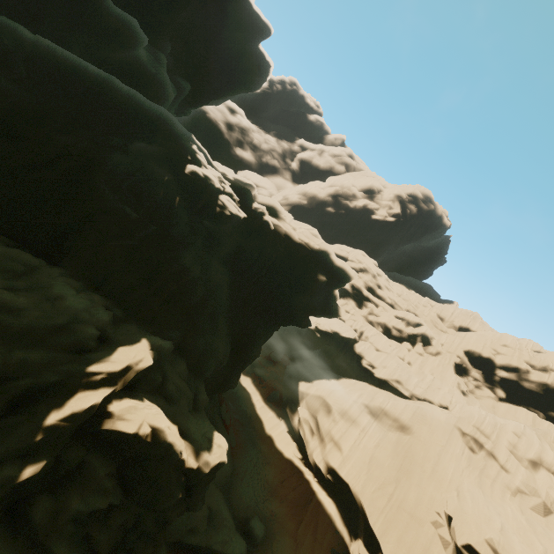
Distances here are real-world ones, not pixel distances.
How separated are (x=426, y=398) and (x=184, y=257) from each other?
2905 cm

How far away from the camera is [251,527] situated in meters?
18.7

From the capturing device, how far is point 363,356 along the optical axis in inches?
1416

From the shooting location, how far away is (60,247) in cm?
1374

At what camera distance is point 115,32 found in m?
18.7

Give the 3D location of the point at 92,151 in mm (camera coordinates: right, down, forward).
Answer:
(-8904, -6090, 13615)

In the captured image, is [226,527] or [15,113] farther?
[226,527]

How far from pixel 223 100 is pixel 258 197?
114ft

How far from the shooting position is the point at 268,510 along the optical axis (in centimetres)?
2157

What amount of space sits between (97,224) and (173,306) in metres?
5.57

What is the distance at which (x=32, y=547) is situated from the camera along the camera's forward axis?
8.05 metres

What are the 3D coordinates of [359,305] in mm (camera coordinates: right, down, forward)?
(13402, 4576, 45611)

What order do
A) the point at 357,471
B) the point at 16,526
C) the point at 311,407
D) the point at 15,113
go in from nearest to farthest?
1. the point at 16,526
2. the point at 15,113
3. the point at 357,471
4. the point at 311,407

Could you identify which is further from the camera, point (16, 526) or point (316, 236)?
point (316, 236)

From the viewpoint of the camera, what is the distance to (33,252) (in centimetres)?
1337

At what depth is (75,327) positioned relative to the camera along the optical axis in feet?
33.7

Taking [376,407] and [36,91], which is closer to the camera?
[36,91]

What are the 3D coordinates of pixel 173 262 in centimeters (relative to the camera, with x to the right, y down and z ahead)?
(-542, -78, 1470)

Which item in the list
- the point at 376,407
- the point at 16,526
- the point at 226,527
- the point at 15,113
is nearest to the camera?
the point at 16,526

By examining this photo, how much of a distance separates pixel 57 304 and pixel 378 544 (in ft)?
80.5

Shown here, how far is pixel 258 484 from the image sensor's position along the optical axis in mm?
23116

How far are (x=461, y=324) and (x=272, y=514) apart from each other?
43.2m

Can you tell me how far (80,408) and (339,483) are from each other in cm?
2357
